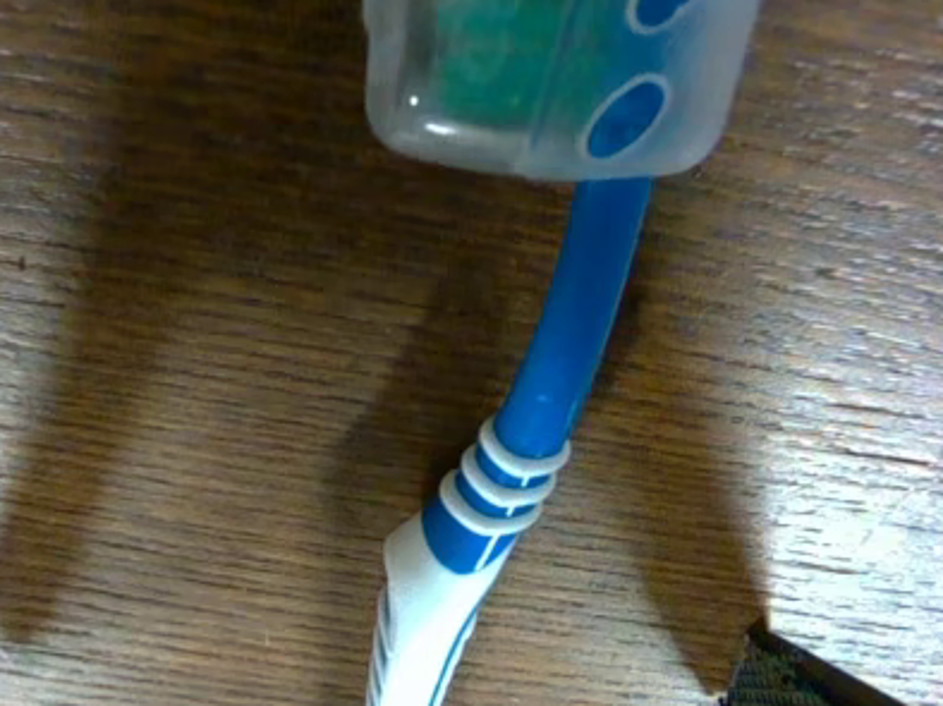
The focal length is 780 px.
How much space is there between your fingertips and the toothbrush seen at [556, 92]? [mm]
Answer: About 70 mm straight-line.
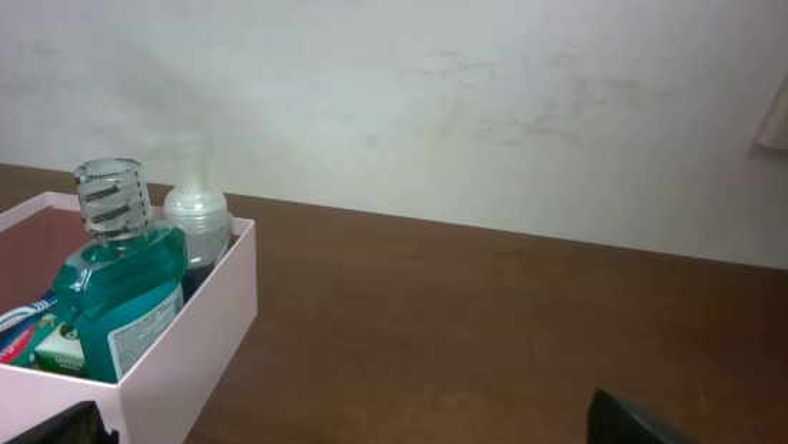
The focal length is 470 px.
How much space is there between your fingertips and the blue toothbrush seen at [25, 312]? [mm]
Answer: About 364 mm straight-line.
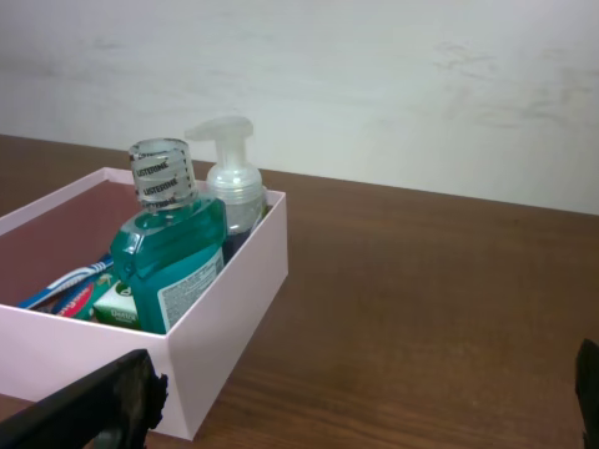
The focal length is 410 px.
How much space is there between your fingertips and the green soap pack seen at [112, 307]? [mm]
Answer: About 303 mm straight-line.
